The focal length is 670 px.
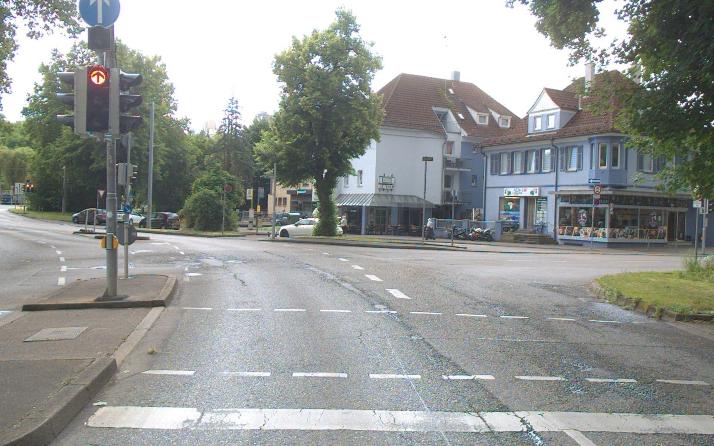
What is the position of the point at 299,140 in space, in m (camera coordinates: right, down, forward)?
(-3.30, -4.52, 38.68)

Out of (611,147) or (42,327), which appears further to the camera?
(611,147)

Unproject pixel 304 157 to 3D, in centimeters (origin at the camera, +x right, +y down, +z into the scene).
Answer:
(-302, -358, 3851)

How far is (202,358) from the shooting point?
691 cm

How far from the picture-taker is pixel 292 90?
36345mm

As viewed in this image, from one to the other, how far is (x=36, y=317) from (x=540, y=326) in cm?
710

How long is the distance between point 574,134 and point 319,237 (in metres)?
19.8

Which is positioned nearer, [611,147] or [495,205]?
[611,147]

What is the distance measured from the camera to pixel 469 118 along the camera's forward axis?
204ft

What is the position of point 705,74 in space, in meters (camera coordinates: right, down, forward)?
(7.85, -3.20, 14.92)

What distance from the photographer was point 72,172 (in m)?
80.4

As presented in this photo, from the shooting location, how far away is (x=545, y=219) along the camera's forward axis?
48.8 meters

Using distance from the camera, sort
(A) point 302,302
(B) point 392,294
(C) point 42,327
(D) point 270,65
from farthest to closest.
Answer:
(D) point 270,65, (B) point 392,294, (A) point 302,302, (C) point 42,327

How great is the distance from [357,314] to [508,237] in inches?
1554

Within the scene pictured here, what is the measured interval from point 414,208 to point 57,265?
50204 millimetres

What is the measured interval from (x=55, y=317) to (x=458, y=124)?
53986mm

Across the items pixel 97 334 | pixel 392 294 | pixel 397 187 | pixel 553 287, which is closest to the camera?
pixel 97 334

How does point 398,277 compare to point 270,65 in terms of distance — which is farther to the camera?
point 270,65

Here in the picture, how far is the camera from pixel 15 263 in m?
18.4

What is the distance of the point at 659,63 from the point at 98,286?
46.5ft

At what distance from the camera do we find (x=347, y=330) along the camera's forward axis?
860 cm

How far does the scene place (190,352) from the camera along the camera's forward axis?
280 inches

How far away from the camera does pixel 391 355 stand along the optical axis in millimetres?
7473
